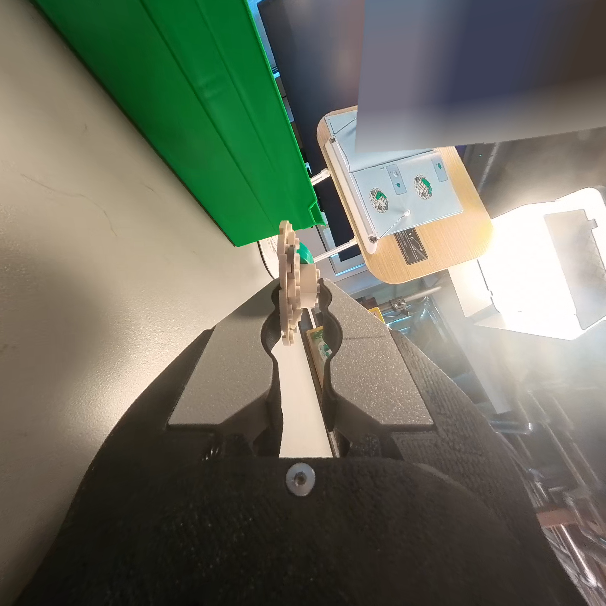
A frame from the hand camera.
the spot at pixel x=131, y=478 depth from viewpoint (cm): 5
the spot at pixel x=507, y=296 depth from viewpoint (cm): 58
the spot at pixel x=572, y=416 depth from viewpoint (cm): 332
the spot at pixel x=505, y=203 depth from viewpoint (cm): 314
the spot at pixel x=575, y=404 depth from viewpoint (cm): 320
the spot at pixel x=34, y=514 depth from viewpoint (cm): 7
